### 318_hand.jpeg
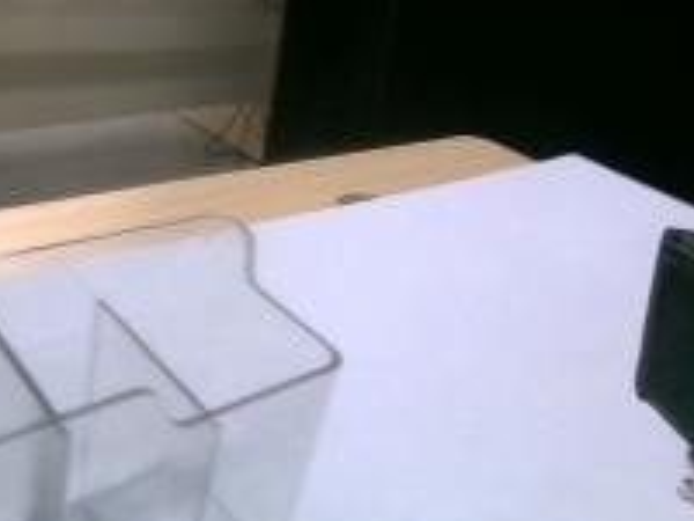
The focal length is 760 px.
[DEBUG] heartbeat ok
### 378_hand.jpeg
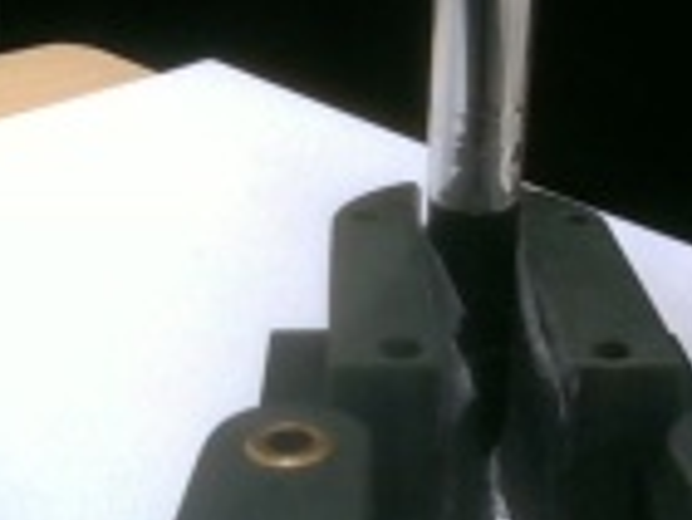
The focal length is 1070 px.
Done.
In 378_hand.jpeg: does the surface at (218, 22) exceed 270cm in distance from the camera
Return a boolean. False
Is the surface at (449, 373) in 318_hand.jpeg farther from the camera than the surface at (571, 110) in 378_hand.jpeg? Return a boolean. False
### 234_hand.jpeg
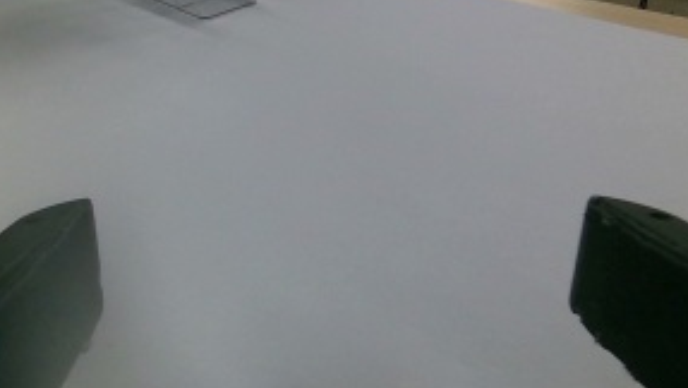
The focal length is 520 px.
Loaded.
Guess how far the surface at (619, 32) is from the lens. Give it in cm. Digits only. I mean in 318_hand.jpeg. 131.9
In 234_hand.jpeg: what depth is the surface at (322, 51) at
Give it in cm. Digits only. 36.5
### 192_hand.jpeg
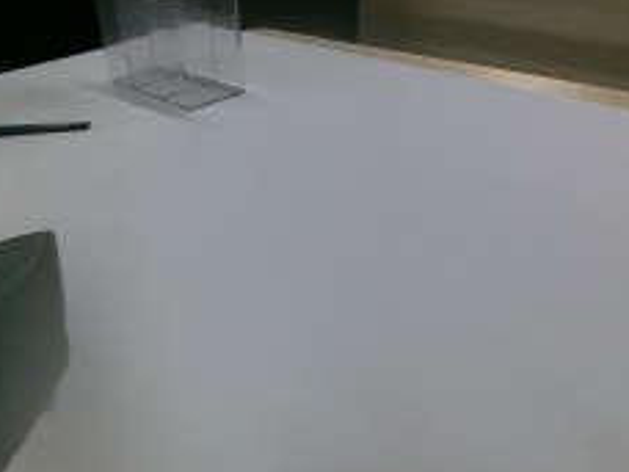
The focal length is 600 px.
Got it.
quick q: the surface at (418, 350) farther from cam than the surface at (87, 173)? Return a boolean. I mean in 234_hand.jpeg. False
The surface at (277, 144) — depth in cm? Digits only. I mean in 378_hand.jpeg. 55.2
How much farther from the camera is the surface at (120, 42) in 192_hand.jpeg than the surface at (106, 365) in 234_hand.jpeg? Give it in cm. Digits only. 31.1
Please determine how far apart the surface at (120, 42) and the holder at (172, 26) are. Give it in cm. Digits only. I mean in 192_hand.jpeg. 7.9
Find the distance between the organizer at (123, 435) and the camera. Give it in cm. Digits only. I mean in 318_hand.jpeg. 15.7
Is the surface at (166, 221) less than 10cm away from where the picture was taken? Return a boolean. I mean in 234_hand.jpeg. False
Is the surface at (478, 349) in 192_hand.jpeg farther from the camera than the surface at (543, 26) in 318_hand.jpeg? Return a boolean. False
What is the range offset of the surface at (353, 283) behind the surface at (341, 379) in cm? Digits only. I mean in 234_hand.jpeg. 3.1
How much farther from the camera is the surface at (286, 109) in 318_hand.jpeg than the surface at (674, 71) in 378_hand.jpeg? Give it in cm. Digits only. 42.6
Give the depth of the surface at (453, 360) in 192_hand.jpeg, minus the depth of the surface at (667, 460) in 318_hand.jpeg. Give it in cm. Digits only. -14.5
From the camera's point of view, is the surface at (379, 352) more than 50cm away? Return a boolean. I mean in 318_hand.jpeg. False
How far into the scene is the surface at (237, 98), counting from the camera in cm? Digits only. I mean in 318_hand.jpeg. 198.7
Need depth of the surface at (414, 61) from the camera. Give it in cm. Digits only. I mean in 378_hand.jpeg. 127.2
